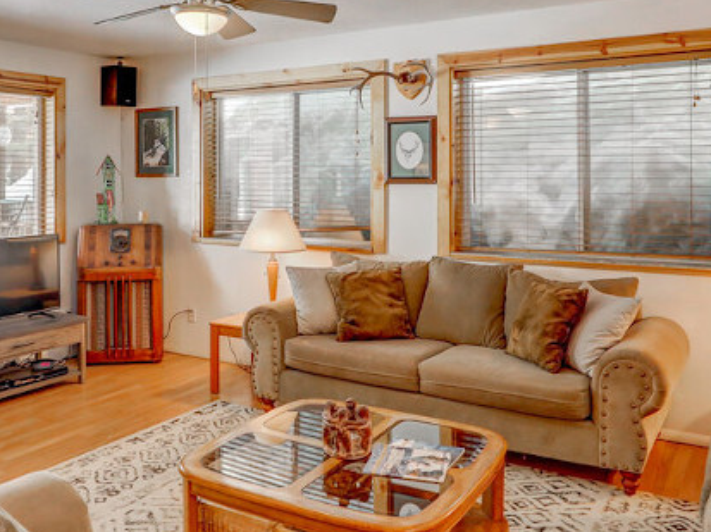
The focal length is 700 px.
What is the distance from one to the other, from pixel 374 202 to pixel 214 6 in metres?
2.30

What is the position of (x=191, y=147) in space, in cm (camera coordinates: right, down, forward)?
(-133, -99, 569)

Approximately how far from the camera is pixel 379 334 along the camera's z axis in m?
4.11

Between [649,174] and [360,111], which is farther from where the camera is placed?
[360,111]

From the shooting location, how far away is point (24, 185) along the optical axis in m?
5.47

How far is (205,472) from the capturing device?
262 centimetres

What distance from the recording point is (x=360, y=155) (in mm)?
4940

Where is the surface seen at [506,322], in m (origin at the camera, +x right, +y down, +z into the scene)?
(0.85, 0.30, 3.91)

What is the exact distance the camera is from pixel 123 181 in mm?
6108

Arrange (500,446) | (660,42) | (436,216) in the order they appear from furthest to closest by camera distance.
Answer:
(436,216)
(660,42)
(500,446)

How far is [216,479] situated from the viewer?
2.57 metres

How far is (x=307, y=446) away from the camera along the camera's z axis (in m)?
2.91

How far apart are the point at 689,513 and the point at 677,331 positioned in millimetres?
947

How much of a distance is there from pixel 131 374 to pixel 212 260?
103 centimetres

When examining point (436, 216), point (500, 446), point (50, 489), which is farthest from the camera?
point (436, 216)

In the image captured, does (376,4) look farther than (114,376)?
No

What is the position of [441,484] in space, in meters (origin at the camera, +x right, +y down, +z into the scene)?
(0.30, 0.74, 2.51)

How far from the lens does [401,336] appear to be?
4.16 m

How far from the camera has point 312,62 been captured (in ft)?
16.4

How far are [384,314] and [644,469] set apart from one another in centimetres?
156

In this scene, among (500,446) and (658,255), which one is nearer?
(500,446)

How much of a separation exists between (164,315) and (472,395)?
327cm

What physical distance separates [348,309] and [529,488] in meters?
1.39
